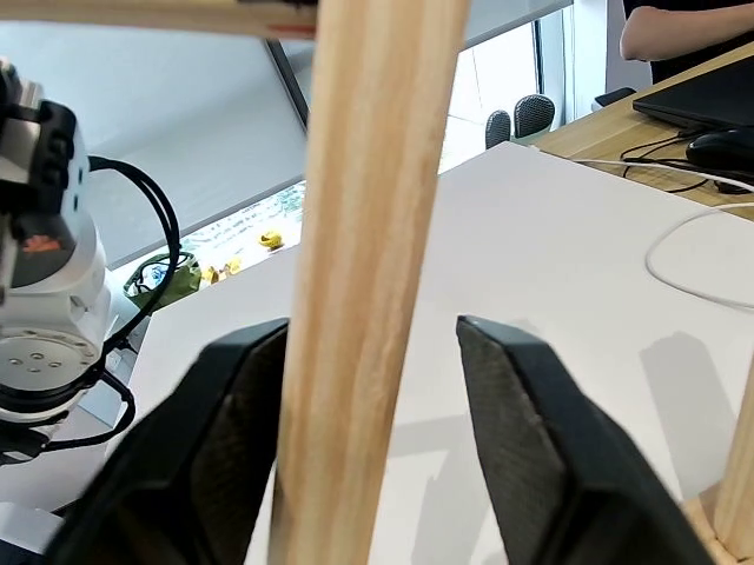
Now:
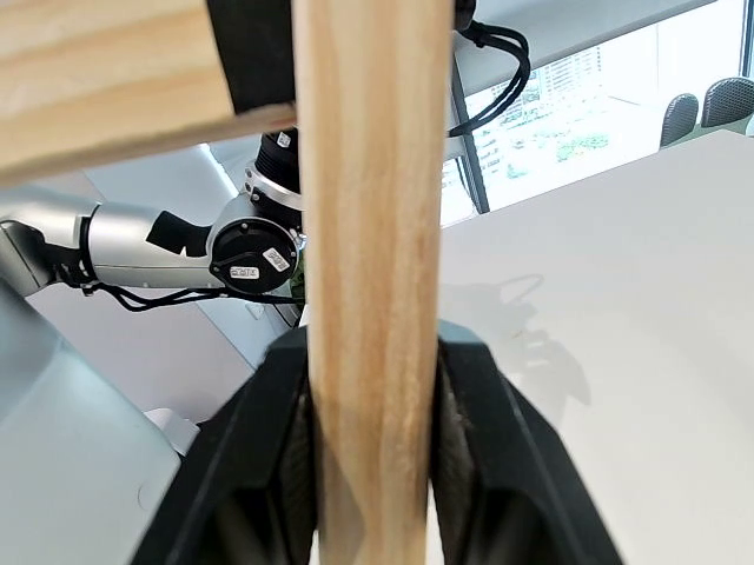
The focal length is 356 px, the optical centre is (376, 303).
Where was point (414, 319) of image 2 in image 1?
moved
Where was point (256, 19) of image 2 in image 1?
moved
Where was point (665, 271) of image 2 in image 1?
[460, 267]
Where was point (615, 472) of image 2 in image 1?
[419, 458]
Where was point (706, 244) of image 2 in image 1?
[489, 239]
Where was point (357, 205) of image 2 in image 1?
moved
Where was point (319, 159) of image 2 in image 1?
moved
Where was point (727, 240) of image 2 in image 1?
[504, 234]
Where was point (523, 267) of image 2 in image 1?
hidden
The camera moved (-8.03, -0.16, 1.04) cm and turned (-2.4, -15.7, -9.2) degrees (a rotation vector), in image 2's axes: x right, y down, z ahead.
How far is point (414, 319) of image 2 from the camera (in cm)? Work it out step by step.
Match in image 1: it moved, so can't triangulate
Depth: about 6.5 cm
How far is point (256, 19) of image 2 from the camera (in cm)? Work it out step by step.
Match in image 1: it moved, so can't triangulate
Depth: about 7.0 cm
